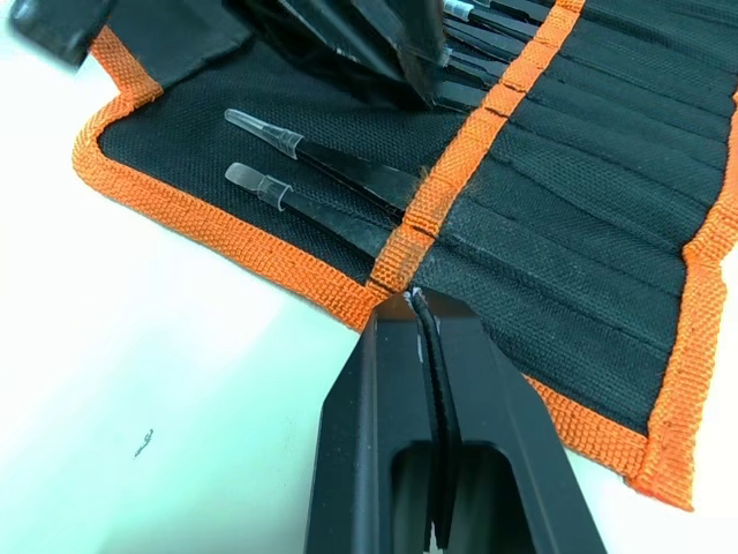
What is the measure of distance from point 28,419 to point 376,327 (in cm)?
8.2

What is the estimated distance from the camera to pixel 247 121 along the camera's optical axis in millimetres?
131

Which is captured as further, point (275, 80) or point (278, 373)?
point (275, 80)

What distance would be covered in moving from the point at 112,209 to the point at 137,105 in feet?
0.110

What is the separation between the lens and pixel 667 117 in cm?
14.3

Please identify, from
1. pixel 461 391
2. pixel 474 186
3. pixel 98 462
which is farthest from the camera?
pixel 474 186

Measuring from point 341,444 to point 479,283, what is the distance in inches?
2.40

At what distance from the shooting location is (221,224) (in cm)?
11.7

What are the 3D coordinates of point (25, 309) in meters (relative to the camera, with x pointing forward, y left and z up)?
(0.108, 0.084, -0.009)

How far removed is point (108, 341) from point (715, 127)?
184mm

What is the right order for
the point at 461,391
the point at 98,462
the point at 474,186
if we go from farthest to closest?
the point at 474,186, the point at 98,462, the point at 461,391

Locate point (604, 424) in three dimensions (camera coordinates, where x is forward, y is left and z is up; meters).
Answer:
(0.094, -0.049, -0.032)

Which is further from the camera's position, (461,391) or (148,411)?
(148,411)

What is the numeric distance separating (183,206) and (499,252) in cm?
8.2

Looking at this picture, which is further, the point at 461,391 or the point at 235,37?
the point at 235,37

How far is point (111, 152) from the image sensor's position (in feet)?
0.414

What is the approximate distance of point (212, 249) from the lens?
11.6 centimetres

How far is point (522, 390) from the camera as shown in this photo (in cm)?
6.6

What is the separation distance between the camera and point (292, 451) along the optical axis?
0.096 m

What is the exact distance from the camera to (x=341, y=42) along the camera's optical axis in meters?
0.121

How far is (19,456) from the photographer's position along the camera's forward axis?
0.308ft

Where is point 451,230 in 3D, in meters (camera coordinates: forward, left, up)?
(0.114, -0.021, 0.011)

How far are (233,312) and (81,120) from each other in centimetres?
7.8
